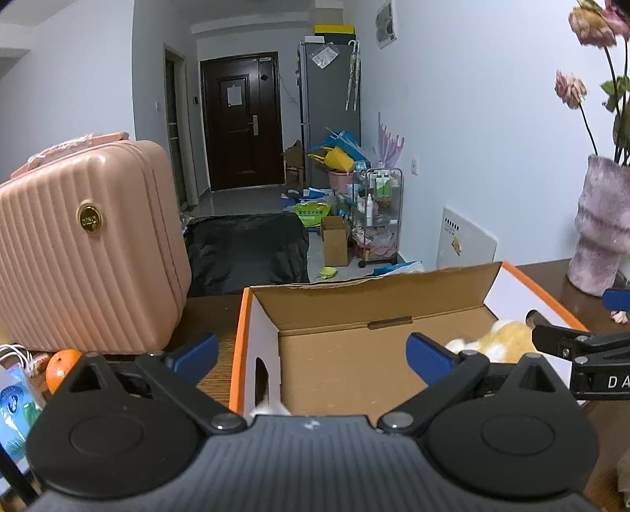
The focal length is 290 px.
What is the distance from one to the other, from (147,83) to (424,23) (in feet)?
7.624

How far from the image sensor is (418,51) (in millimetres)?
1229

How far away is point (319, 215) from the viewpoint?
8.027 feet

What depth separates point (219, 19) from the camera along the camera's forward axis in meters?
2.905

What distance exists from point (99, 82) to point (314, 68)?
1.926 m

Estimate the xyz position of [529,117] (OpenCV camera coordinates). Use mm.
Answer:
(679, -460, 656)

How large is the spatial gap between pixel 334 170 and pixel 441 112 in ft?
4.319

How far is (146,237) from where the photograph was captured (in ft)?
0.813

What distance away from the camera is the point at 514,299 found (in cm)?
30.1

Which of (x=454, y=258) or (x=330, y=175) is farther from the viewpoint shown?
(x=330, y=175)

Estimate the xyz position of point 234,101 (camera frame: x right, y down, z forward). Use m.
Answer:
(-1.162, -2.388, 3.765)

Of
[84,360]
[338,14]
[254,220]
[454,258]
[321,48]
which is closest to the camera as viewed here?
[84,360]

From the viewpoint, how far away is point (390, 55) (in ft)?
5.236

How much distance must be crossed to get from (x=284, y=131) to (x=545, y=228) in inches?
159.64

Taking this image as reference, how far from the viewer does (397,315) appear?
34.2cm

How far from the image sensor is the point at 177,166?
3168mm

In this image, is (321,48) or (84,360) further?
(321,48)

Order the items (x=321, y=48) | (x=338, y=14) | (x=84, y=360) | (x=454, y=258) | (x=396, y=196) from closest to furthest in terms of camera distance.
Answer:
(x=84, y=360)
(x=454, y=258)
(x=396, y=196)
(x=321, y=48)
(x=338, y=14)

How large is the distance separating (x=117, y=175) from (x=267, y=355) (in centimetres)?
21.2

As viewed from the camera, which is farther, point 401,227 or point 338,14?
point 338,14

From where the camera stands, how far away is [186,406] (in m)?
0.063

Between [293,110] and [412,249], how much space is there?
3.225m

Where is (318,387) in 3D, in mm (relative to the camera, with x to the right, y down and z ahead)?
(5, 118, 263)
